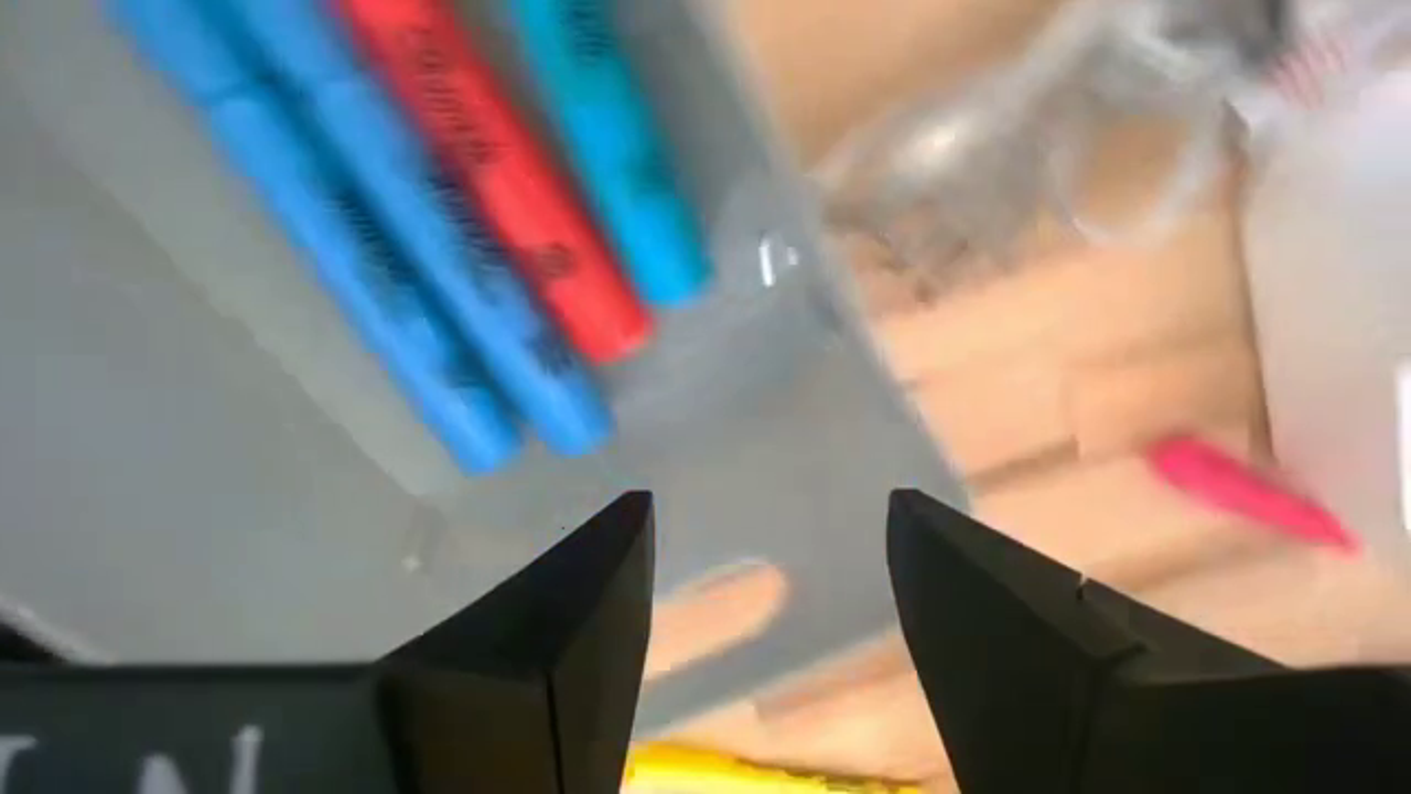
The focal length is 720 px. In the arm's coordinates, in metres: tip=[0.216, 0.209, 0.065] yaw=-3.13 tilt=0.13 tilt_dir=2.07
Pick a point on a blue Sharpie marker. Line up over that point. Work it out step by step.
Blue Sharpie marker: at (457, 256)
Where the gripper would land: (733, 336)
Offset right in the image ≈ -0.061 m
Offset up in the image ≈ 0.027 m
Image right, in the arm's axes = (cos(yaw), sin(yaw)) = (cos(-3.13), sin(-3.13)) = (-1.000, -0.012)
Image up, in the arm's axes = (-sin(yaw), cos(yaw)) = (0.012, -1.000)
Move = offset right * image right + offset up * image up = -0.061 * (-1.000, -0.012) + 0.027 * (0.012, -1.000) = (0.061, -0.026) m
Goal = tip + move = (0.216, 0.209) + (0.061, -0.026) = (0.277, 0.183) m
Length of the move = sqrt(0.061^2 + (-0.026)^2) = 0.066 m
Lined up before moving (within 0.02 m)? 0.066 >= 0.02, so no
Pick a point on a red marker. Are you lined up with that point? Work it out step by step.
Red marker: at (444, 84)
Where the gripper would land: (733, 336)
Offset right in the image ≈ -0.058 m
Offset up in the image ≈ 0.061 m
Image right, in the arm's axes = (cos(yaw), sin(yaw)) = (cos(-3.13), sin(-3.13)) = (-1.000, -0.012)
Image up, in the arm's axes = (-sin(yaw), cos(yaw)) = (0.012, -1.000)
Move = offset right * image right + offset up * image up = -0.058 * (-1.000, -0.012) + 0.061 * (0.012, -1.000) = (0.059, -0.060) m
Goal = tip + move = (0.216, 0.209) + (0.059, -0.060) = (0.275, 0.149) m
Length of the move = sqrt(0.059^2 + (-0.060)^2) = 0.084 m
Lined up (within 0.02 m)? 0.084 >= 0.02, so no
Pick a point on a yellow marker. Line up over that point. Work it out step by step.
Yellow marker: at (669, 759)
Where the gripper would land: (733, 336)
Offset right in the image ≈ -0.023 m
Offset up in the image ≈ -0.171 m
Image right, in the arm's axes = (cos(yaw), sin(yaw)) = (cos(-3.13), sin(-3.13)) = (-1.000, -0.012)
Image up, in the arm's axes = (-sin(yaw), cos(yaw)) = (0.012, -1.000)
Move = offset right * image right + offset up * image up = -0.023 * (-1.000, -0.012) + (-0.171) * (0.012, -1.000) = (0.021, 0.171) m
Goal = tip + move = (0.216, 0.209) + (0.021, 0.171) = (0.237, 0.380) m
Length of the move = sqrt(0.021^2 + 0.171^2) = 0.172 m
Lined up before moving (within 0.02 m)? 0.172 >= 0.02, so no
